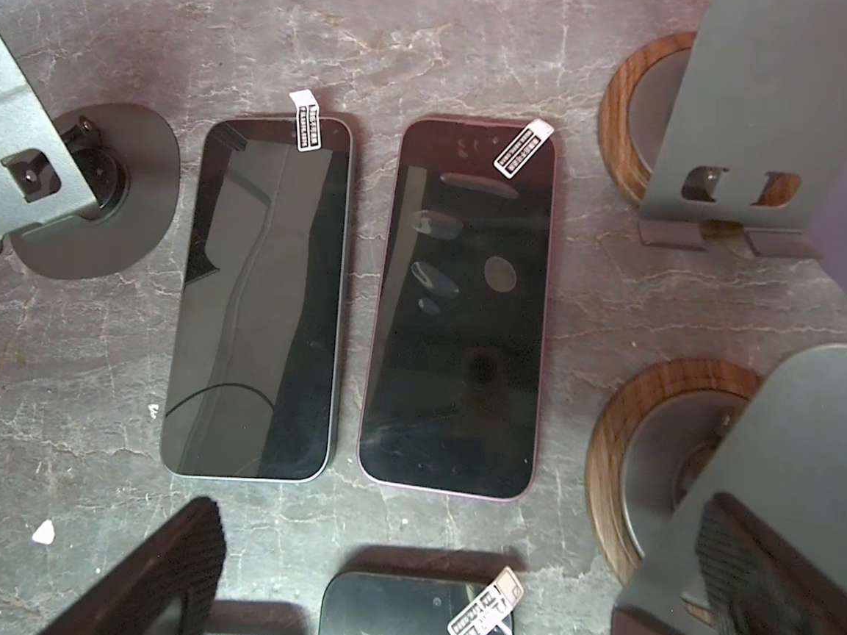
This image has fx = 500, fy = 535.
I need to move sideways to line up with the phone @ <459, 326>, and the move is 0.5 cm right.
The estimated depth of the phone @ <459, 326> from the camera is 20.6 cm.
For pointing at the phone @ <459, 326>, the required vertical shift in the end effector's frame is down.
